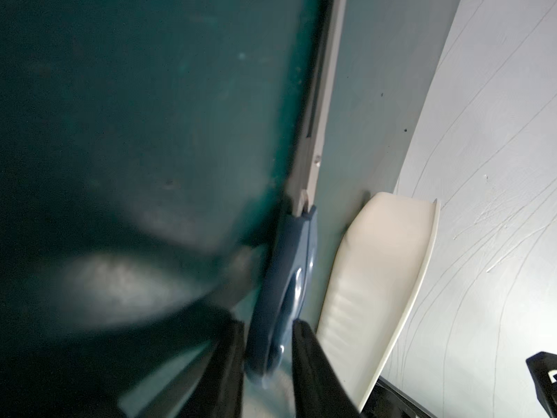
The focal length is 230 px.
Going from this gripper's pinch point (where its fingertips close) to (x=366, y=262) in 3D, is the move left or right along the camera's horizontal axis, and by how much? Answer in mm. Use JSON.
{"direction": "right", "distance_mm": 78}

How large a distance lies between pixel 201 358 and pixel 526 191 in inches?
25.64

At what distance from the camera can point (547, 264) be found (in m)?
0.485

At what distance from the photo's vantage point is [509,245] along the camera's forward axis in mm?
508

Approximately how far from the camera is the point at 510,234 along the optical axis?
0.503m

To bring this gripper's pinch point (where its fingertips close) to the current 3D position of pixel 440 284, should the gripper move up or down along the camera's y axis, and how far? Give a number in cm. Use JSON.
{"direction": "down", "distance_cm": 12.3}

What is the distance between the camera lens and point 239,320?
0.320ft

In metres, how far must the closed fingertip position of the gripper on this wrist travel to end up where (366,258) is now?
0.134

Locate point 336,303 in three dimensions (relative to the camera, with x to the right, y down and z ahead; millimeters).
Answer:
(56, 85, 232)

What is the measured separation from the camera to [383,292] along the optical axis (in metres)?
0.193

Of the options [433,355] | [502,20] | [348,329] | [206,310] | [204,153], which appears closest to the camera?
[204,153]

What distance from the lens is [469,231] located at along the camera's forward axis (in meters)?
0.538

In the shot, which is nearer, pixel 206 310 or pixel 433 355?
pixel 206 310

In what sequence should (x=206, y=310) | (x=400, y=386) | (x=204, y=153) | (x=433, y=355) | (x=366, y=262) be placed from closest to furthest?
(x=204, y=153), (x=206, y=310), (x=366, y=262), (x=433, y=355), (x=400, y=386)

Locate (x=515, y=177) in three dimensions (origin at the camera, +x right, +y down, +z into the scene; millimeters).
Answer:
(469, -60, 480)

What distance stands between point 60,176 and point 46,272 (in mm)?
15

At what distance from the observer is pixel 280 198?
0.307 feet

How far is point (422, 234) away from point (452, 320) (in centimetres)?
54.7

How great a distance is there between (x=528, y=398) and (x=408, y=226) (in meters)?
0.667

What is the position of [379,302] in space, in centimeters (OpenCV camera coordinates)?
(8.2, 7.1, 19.7)

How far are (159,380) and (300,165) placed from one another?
7.8 centimetres

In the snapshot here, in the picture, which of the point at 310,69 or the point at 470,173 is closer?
the point at 310,69

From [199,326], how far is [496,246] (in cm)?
66.0

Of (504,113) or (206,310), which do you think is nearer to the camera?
(206,310)

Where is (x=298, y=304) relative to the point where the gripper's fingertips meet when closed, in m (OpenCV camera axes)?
(0.012, -0.010, 0.003)

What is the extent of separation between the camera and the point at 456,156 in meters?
0.518

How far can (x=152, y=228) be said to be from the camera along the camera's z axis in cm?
4.9
